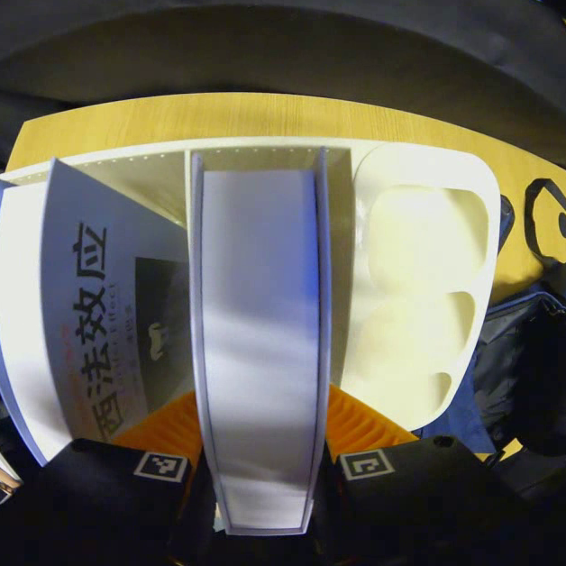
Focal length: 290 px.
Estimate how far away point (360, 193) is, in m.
0.120
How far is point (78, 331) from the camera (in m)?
0.079
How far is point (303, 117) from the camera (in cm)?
29.1
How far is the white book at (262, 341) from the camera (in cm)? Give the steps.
True size ~ 4.4 cm
Endpoints: (192, 344), (331, 340)
Apparent size = sqrt((331 - 192)**2 + (344 - 340)**2) = 139 px
Depth = focal length * true size / apparent size = 290 * 4.4 / 139 = 9.2 cm
